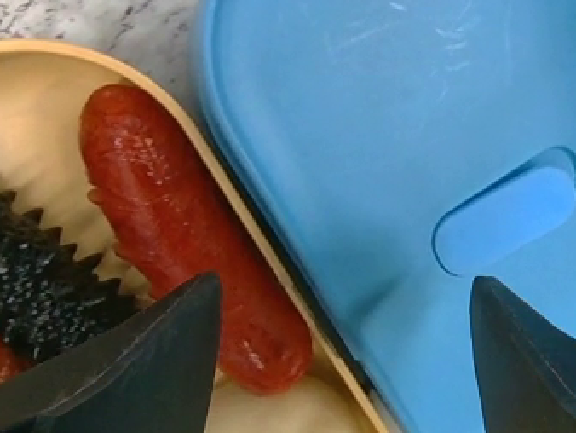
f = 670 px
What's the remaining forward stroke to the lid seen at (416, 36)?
5.0 cm
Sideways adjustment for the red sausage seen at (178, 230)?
left: 4.2 cm
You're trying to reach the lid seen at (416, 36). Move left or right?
right
